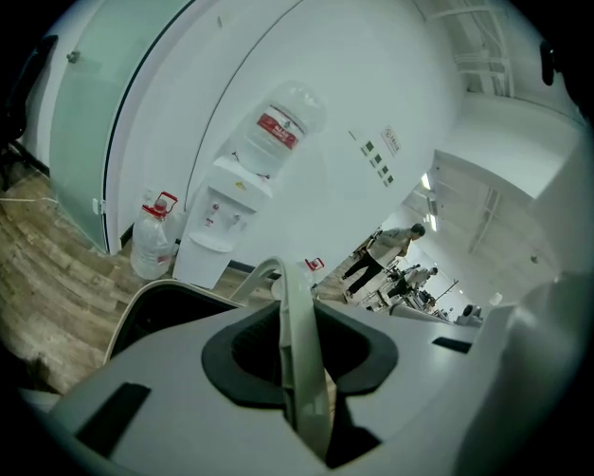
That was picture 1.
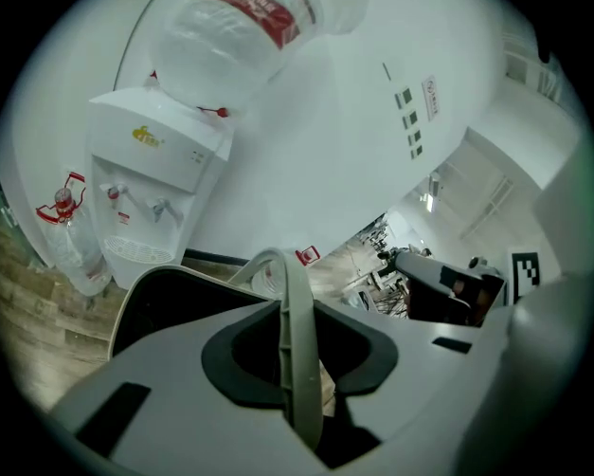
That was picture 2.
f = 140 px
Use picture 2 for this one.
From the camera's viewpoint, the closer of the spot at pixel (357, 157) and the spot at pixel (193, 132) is the spot at pixel (193, 132).
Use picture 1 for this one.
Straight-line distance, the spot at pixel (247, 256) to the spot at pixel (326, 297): 118.9 cm.
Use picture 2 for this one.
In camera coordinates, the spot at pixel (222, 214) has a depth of 62.3 cm.
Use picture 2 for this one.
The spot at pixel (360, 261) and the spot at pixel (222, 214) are 335.6 cm apart.
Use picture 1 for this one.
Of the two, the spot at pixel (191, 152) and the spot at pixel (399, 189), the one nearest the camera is the spot at pixel (191, 152).
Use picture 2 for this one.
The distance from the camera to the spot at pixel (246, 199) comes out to 60.5 cm.
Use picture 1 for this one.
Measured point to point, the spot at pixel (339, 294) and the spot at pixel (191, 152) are 229.6 cm apart.
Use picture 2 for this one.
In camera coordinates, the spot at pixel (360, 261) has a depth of 329.7 cm.
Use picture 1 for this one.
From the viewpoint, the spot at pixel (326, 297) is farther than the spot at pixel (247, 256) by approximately 63.6 cm.
